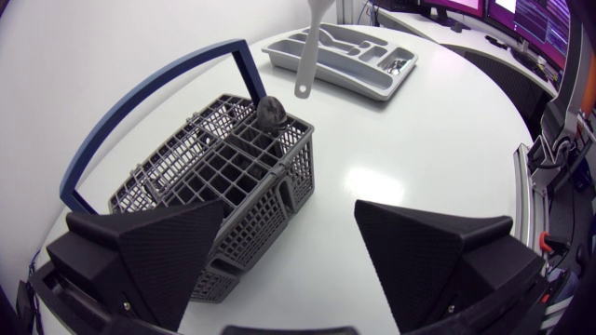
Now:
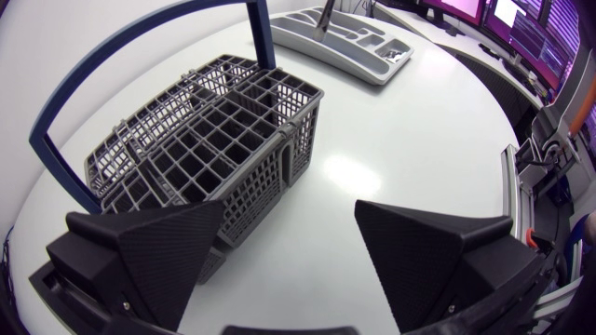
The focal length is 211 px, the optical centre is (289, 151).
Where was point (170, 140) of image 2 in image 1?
[180, 184]
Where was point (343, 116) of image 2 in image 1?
[348, 138]
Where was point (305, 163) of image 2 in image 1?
[309, 189]
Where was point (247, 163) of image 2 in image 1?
[244, 203]
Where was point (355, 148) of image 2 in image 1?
[360, 169]
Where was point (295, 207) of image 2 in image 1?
[302, 232]
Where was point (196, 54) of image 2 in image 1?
[206, 85]
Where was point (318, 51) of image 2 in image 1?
[321, 72]
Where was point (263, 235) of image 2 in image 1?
[273, 259]
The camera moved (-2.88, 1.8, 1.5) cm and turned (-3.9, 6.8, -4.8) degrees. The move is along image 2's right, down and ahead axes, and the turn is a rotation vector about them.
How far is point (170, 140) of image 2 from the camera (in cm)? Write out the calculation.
Same point in image 1: (180, 184)
Lens distortion: too large to triangulate
Depth by eye ≈ 15.6 cm
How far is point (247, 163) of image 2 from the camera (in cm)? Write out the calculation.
Same point in image 1: (244, 203)
Lens distortion: small
Corrected for the turn = (244, 203) rotated by (3.9, -6.8, 4.8) degrees = (214, 184)
Shift in x = 214 − 247 = -33 px
Pixels from centre = 214 − 289 = -75 px
Depth = (focal length × move right − pixels from centre × move ahead) ÷ shift = (211 × (-2.88) − (-75) × 1.5) ÷ (-33) = (-607.68 − (-112.5)) ÷ (-33) = -495.18 ÷ (-33) = 15.0 cm
